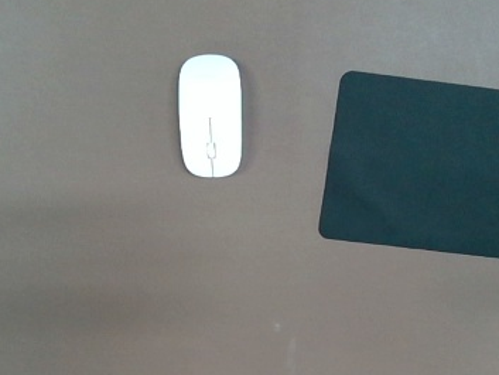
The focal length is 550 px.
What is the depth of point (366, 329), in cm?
58.4
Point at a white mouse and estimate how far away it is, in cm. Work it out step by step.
Location: (211, 77)
Edges: (209, 54), (209, 177)
Apparent size = 177 - 54 = 123 px
True size ≈ 11.3 cm
Depth = focal length × true size / apparent size = 550 × 11.3 / 123 = 50.5 cm
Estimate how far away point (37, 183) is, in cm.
54.5
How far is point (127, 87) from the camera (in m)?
0.52
